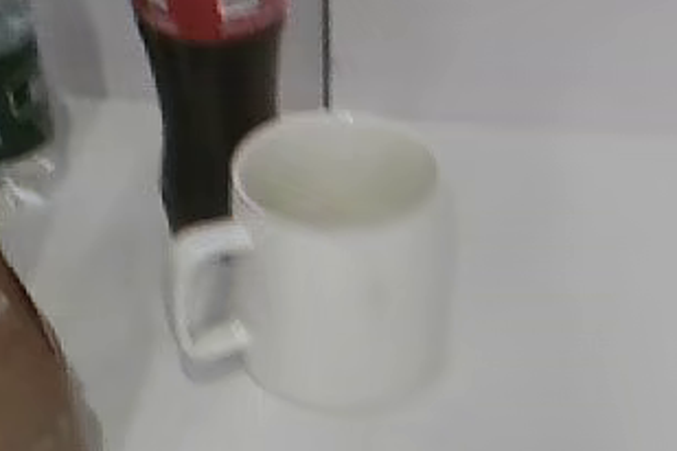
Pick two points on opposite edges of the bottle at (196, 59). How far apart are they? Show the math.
Real size: about 5.0 cm
Endpoints: (152, 64), (279, 52)
Apparent size = sqrt((279 - 152)^2 + (64 - 52)^2) = 128 px
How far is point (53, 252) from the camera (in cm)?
49.0
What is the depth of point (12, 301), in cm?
31.8
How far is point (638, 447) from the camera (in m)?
0.406
